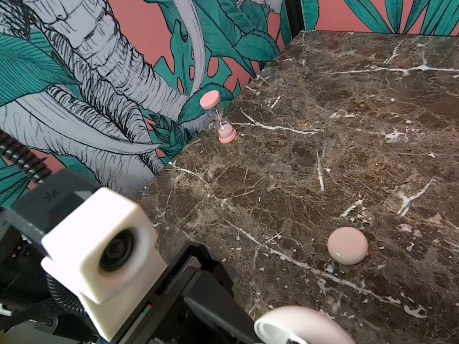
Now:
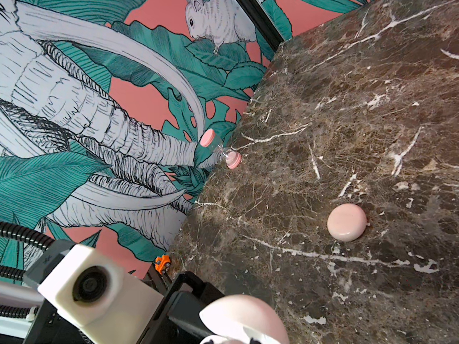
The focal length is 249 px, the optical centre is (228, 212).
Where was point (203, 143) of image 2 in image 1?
[204, 104]
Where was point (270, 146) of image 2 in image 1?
[273, 136]
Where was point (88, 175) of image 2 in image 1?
[47, 84]
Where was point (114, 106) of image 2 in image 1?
[105, 9]
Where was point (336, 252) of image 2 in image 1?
[329, 271]
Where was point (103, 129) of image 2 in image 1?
[82, 33]
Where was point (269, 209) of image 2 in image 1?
[261, 203]
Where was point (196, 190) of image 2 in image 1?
[171, 149]
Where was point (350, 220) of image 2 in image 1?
[354, 245]
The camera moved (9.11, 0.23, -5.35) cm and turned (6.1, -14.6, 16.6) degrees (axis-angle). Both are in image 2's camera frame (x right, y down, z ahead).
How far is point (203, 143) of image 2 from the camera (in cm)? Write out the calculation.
Match in image 1: (204, 104)
Lens distortion: small, but non-square pixels can throw off triangulation
Depth ≈ 58.7 cm
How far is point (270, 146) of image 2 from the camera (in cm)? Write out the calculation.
Match in image 1: (273, 136)
Lens distortion: small, but non-square pixels can throw off triangulation
Depth ≈ 55.7 cm
